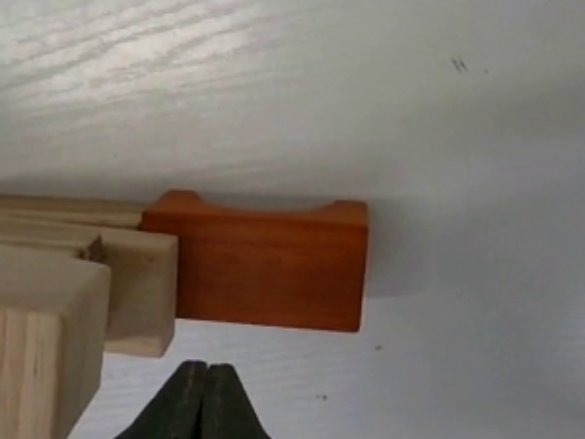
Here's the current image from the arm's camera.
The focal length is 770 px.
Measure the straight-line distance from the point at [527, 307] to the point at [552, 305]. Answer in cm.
0.7cm
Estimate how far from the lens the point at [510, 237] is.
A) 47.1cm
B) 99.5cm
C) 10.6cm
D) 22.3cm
D
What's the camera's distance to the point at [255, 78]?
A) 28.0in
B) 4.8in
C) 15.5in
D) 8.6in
D
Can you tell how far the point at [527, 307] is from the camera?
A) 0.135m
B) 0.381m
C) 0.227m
C
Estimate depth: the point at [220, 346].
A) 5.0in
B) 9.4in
B
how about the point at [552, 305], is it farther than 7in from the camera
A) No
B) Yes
B
